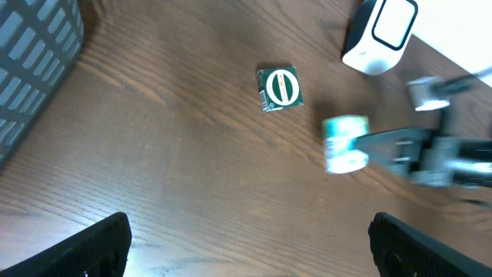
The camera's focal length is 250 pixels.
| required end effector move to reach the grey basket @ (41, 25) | 16.6 centimeters to the left; 6.7 centimeters up; 14.8 centimeters forward |
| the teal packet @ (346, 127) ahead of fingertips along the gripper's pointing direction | 22.5 centimeters |
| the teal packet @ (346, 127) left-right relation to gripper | right |
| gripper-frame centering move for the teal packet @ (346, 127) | 12.7 centimeters to the right; 5.6 centimeters down |
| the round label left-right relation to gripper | right |
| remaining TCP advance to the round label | 32.0 centimeters |
